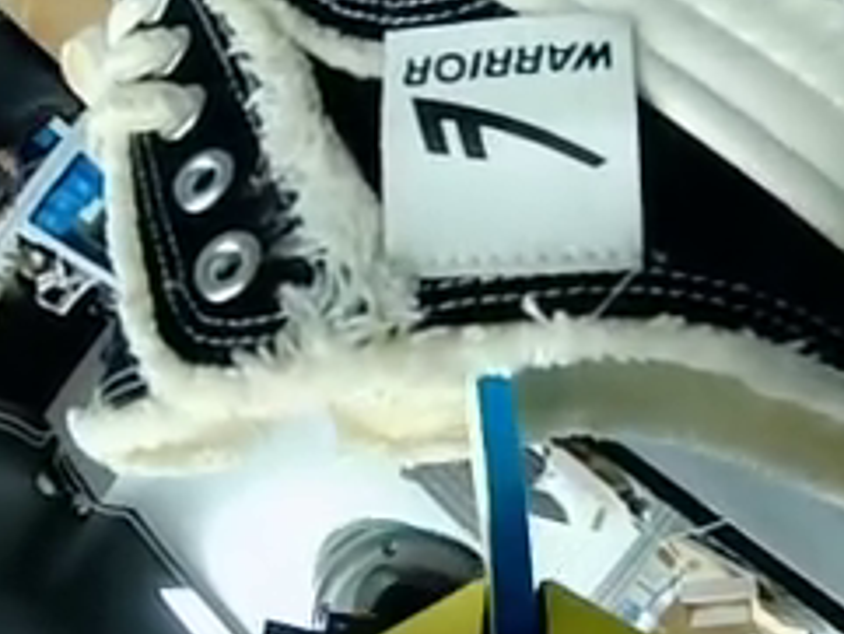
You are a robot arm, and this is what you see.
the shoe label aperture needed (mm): 34
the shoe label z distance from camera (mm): 93
